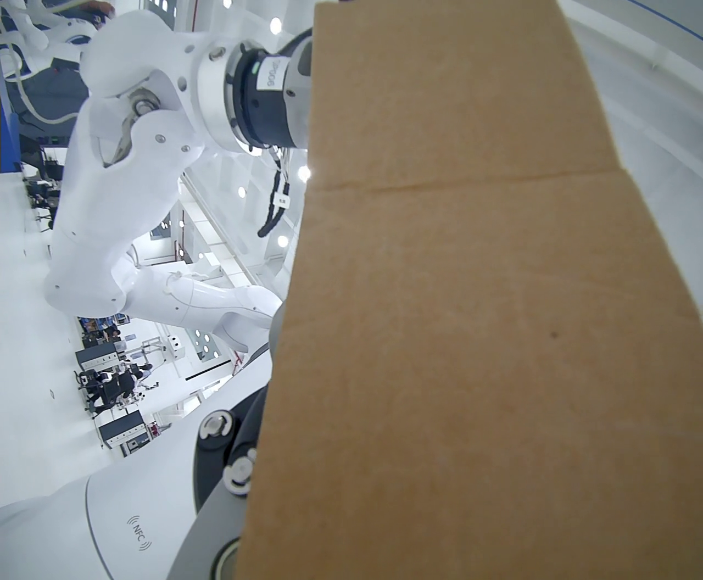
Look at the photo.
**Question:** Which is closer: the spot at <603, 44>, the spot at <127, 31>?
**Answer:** The spot at <127, 31>

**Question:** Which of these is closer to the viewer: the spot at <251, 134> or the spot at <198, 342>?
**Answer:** The spot at <251, 134>

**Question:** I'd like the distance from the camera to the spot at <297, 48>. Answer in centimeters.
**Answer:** 14.1 centimetres

